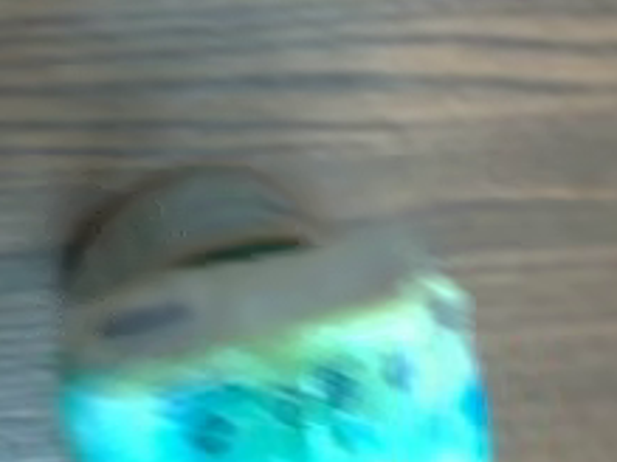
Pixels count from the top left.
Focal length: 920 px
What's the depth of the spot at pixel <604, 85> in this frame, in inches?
9.2 inches
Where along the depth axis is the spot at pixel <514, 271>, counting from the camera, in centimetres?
24.0 centimetres
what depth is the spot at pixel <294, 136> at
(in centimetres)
21.4 centimetres
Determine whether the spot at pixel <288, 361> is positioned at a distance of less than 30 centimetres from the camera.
Yes
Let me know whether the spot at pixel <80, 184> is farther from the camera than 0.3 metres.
No
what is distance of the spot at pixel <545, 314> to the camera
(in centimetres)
24.6 centimetres
